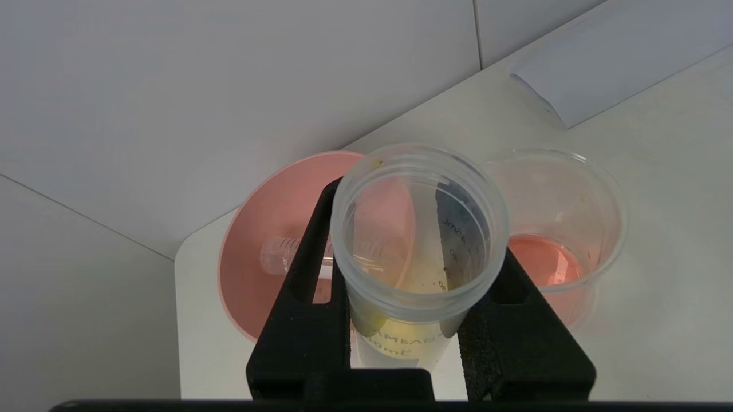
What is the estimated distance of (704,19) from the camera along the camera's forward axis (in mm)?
321

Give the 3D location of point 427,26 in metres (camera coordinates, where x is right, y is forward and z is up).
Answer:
(0.058, 0.330, 0.158)

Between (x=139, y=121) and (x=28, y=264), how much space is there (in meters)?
0.186

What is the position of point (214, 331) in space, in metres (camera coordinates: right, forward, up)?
(-0.136, 0.337, -0.118)

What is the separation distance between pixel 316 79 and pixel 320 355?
0.970ft

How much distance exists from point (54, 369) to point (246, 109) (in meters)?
0.432

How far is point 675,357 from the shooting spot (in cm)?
21.9

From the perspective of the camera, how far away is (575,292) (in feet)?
0.831

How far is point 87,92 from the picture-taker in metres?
0.262

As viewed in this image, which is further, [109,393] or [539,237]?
[109,393]

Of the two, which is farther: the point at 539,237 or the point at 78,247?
the point at 78,247

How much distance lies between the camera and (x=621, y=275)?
0.249 meters

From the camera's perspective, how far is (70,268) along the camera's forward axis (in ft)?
1.186

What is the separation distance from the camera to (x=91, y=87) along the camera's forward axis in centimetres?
26.0

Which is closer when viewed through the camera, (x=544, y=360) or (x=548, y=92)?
(x=544, y=360)

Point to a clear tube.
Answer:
[280, 254]

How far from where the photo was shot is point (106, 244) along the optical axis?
1.188 ft

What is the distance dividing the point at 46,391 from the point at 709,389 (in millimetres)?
697
